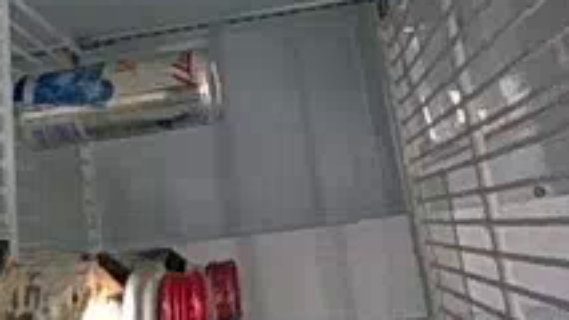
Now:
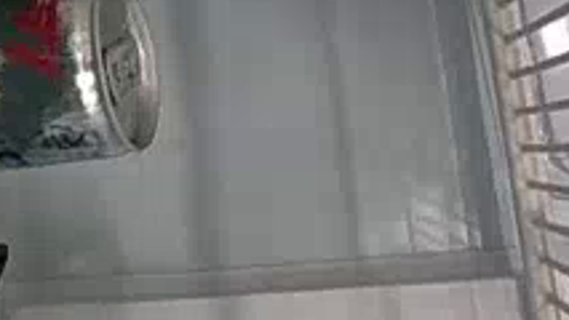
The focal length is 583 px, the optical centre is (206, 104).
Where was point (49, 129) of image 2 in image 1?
[186, 109]
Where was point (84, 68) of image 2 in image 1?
[204, 85]
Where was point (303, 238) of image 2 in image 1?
[288, 200]
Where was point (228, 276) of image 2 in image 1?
[245, 225]
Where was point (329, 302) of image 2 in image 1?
[305, 234]
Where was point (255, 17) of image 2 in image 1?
[257, 73]
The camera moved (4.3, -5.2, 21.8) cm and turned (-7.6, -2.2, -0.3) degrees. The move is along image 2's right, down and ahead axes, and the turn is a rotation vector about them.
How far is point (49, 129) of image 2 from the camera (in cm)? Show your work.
Same point in image 1: (186, 109)
Lens distortion: small
With the camera's turn undone = (186, 109) rotated by (7.6, 2.2, 0.3) degrees = (209, 31)
Disparity in x = 209 - 49 = 160 px
Pixels from centre = 209 - 206 = 3 px
Depth = (focal length * move right - pixels from centre * move ahead) / disparity = (583 * 4.3 - 3 * 21.8) / 160 = (2506.9 - 65.4) / 160 = 2441.5 / 160 = 15.3 cm
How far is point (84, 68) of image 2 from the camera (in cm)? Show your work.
Same point in image 1: (204, 85)
Lens distortion: small
With the camera's turn undone = (204, 85) rotated by (7.6, 2.2, 0.3) degrees = (227, 7)
Disparity in x = 227 - 84 = 143 px
Pixels from centre = 227 - 206 = 21 px
Depth = (focal length * move right - pixels from centre * move ahead) / disparity = (583 * 4.3 - 21 * 21.8) / 143 = (2506.9 - 457.8) / 143 = 2049.1 / 143 = 14.3 cm
